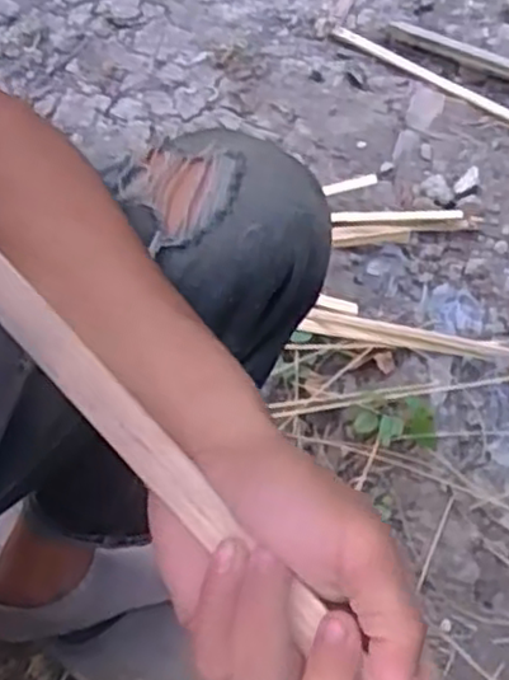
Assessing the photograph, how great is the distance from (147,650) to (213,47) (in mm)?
810

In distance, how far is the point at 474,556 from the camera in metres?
0.836

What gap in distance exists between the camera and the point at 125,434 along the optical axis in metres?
0.321

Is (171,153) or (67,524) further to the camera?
(67,524)

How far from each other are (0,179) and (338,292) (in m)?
0.622

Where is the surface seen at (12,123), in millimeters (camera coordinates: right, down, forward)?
(-120, -107, 413)

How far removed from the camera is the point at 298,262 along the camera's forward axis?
0.461 meters

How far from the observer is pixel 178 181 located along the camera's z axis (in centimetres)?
44.6

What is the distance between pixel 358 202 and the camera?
1036mm

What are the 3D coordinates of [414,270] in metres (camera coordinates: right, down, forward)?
(0.192, -0.084, 1.002)

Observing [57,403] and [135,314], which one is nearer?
[135,314]

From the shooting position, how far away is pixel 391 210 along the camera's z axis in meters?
1.038

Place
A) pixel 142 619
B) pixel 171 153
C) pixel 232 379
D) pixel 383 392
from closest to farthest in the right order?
pixel 232 379
pixel 171 153
pixel 142 619
pixel 383 392

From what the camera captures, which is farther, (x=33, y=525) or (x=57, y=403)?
(x=33, y=525)

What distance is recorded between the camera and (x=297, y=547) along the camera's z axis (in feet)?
0.988

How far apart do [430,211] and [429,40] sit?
29.9 cm

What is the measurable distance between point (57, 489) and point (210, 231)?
0.267 meters

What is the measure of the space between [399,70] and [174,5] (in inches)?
13.60

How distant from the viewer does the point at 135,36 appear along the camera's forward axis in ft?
3.902

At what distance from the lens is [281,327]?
481 mm

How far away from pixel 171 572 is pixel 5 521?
541 mm

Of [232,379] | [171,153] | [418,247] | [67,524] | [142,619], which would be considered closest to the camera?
[232,379]

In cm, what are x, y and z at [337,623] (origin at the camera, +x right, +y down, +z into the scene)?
(3.0, 10.1, 30.5)
